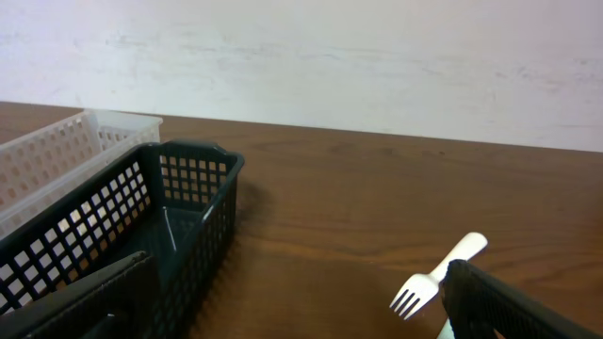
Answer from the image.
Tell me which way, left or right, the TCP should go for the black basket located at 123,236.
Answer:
left
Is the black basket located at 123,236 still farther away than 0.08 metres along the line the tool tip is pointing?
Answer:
yes
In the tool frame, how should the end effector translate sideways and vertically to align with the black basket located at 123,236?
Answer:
0.187 metres to the left, 0.129 metres down
